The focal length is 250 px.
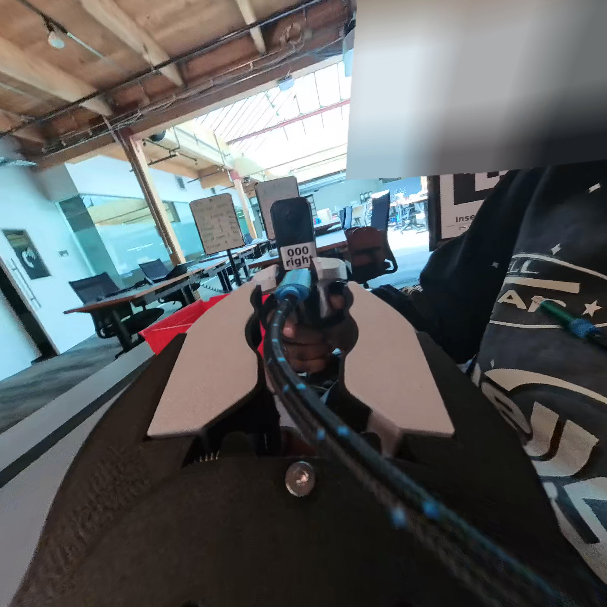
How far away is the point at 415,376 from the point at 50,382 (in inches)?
162.97

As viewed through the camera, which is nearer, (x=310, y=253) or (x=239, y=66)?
(x=310, y=253)

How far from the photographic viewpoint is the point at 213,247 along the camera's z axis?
5.155 ft

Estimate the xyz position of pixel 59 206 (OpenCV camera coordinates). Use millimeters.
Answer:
(-4466, -1778, 4657)

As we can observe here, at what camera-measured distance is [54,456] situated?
1.225ft

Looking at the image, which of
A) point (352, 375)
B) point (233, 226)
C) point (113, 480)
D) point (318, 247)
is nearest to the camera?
point (113, 480)

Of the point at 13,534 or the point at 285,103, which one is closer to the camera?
the point at 13,534

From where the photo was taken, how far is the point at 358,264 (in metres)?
2.11

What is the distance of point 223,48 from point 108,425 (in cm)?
500.4

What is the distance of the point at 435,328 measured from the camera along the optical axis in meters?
0.35

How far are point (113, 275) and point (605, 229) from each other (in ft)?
20.45

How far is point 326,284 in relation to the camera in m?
0.17

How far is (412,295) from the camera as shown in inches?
15.47

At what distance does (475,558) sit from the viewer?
4.0 cm

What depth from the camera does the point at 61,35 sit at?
2.73 metres

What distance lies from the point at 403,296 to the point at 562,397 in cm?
22.6

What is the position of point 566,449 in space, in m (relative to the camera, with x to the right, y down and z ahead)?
(0.165, 0.092, 0.160)
